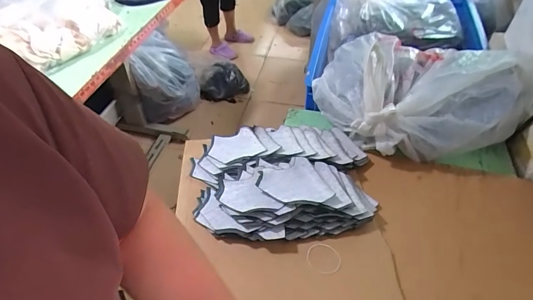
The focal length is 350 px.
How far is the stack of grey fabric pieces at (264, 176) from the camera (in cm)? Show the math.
Edge pixels: (177, 196), (377, 201)
Actual span: about 43.0 cm
Apparent span = sqrt((377 - 177)^2 + (201 - 196)^2) = 200 px
Distance = focal length * actual span / apparent span = 350 * 43.0 / 200 = 75.2 cm
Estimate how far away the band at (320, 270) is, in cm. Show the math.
Edge pixels: (306, 258), (341, 258)
Actual span: about 6.1 cm
Apparent span = 341 - 306 = 35 px
Distance = focal length * actual span / apparent span = 350 * 6.1 / 35 = 61.0 cm
